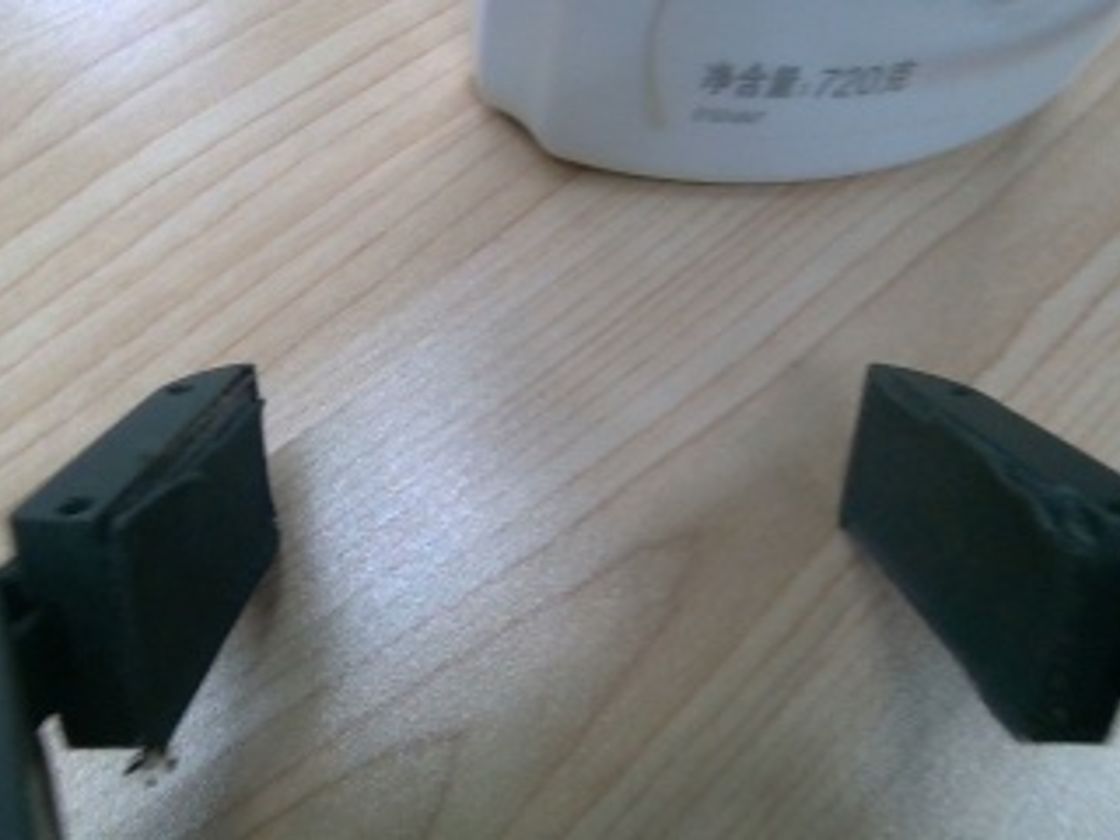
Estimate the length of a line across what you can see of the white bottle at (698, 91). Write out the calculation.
Physical size ≈ 9.3 cm
Edge pixels: (484, 91), (1055, 91)
Size in the image = 1055 - 484 = 571 px
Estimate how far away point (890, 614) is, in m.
0.10
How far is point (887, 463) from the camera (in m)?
0.08
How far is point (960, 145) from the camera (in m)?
0.13
